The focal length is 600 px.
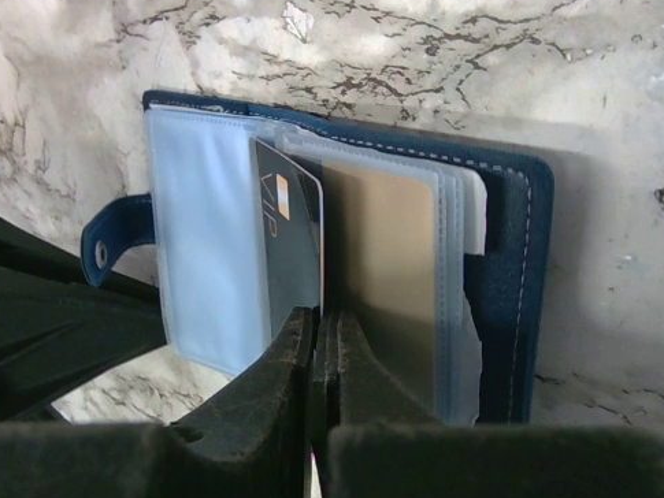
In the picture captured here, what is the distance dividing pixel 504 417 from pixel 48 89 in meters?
0.25

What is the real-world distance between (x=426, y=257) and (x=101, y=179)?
0.19 meters

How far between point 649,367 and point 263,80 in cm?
12.3

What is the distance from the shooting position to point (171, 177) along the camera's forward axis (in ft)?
0.64

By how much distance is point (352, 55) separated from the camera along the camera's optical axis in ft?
0.48

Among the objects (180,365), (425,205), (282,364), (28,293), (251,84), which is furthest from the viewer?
(180,365)

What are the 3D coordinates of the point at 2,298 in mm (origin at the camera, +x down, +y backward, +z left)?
(17, -205, 112)

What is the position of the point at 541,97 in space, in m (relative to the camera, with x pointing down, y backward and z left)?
(-0.030, -0.115, -0.041)

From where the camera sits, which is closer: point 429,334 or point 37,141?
point 429,334

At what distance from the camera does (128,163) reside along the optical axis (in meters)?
0.24

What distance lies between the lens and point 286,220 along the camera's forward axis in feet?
0.53

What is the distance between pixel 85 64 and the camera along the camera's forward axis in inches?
9.67

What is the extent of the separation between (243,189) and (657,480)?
0.502 ft

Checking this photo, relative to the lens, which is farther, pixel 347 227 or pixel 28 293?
pixel 28 293

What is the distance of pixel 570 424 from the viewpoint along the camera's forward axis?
133mm

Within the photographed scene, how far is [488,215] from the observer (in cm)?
12.5

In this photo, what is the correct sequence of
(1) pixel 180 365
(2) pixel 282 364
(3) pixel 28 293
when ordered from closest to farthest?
(2) pixel 282 364 < (3) pixel 28 293 < (1) pixel 180 365

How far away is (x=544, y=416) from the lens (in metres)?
0.14

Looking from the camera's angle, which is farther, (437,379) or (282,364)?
(437,379)

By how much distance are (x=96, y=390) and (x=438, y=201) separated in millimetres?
311

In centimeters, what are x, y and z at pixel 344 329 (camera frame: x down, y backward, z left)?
(1.7, -12.5, -0.3)

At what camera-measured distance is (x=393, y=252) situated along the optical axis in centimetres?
13.9

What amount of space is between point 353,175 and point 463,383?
0.182 ft
